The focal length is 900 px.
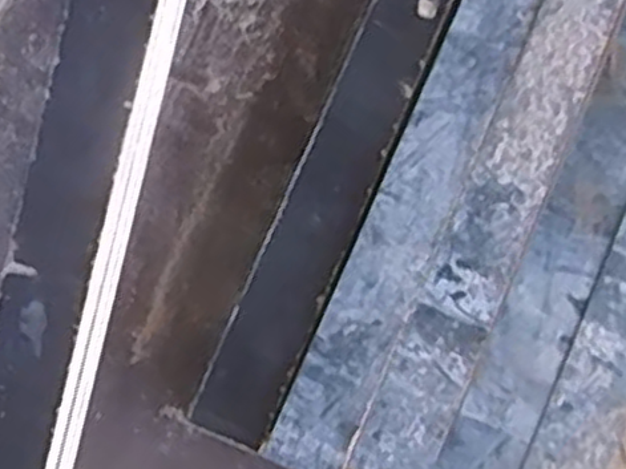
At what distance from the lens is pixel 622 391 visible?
1.776 ft

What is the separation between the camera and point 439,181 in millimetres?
562

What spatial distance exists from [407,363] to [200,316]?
14.9cm

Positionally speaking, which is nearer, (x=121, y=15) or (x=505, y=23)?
(x=121, y=15)

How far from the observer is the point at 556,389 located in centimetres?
54.0

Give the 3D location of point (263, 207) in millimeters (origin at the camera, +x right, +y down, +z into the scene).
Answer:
(-34, -18, 618)

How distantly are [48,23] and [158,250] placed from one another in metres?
0.18

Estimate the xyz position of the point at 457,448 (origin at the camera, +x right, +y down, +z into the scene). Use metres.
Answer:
(0.086, 0.127, 0.529)

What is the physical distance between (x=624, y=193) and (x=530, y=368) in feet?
0.42

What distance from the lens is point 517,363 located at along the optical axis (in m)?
0.54

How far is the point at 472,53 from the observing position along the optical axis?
1.913 feet

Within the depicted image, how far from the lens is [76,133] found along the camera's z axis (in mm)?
472

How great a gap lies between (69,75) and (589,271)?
32.8 cm

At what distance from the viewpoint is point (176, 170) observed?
622 mm

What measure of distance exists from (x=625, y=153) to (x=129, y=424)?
1.194 feet

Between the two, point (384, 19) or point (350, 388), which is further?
point (384, 19)

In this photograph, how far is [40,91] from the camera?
63.1 cm

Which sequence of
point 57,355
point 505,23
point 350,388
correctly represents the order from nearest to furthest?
point 57,355, point 350,388, point 505,23

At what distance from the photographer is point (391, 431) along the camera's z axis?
0.53 meters

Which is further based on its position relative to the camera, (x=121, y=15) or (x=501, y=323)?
(x=501, y=323)

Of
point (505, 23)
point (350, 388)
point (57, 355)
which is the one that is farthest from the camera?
point (505, 23)

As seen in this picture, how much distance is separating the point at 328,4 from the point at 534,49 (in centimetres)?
15.5

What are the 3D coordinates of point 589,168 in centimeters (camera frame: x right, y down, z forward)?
(17.5, -4.2, 57.2)
